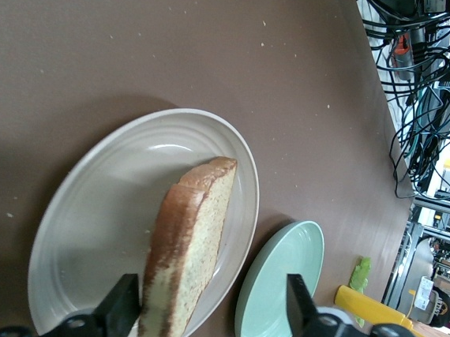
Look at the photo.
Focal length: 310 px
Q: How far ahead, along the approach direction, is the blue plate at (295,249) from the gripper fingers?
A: approximately 26.4 cm
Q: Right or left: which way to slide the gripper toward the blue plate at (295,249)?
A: right
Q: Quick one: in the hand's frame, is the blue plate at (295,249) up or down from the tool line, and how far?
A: 7.4 cm down
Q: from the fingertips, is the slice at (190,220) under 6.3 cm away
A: yep
